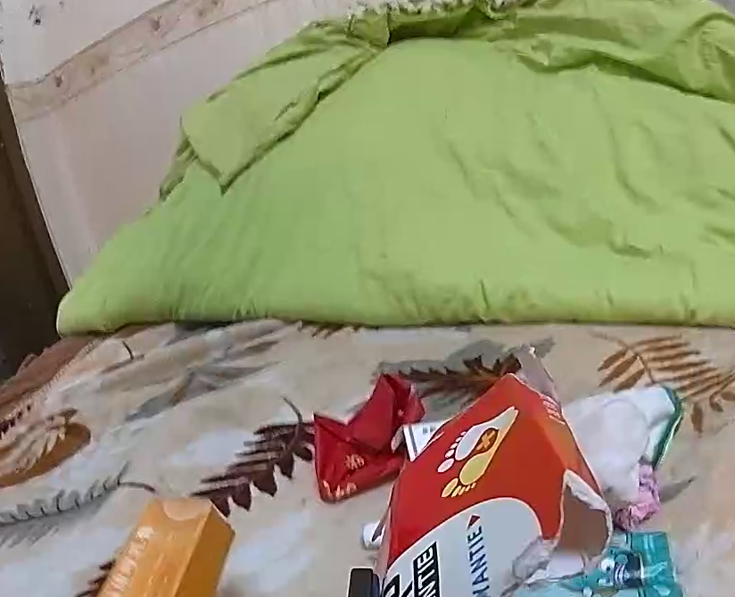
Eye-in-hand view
pixel 285,368 or the small teal tissue pack located at 601,592 nearer to camera
Return JSON.
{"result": "small teal tissue pack located at 601,592"}

Along the viewing direction, how far away is pixel 184,385 in inches? Return JSON.
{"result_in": 20.0}

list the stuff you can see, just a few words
quilt, patterned blanket, boxes, wrappers, white cloth-like item

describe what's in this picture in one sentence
A torn box, a smaller box and some crumpled packaging lie on a leaf-patterned blanket in front of a folded quilt.

Find out if the torn red-and-white cardboard carton located at 476,503 is farther than 2 in from the camera
Return JSON.
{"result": true}

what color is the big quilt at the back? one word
Green

In three-dimensional space, how far apart are the small teal tissue pack located at 601,592 and the torn red-and-white cardboard carton located at 476,503 in inches? Return JSON.
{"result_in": 5.3}

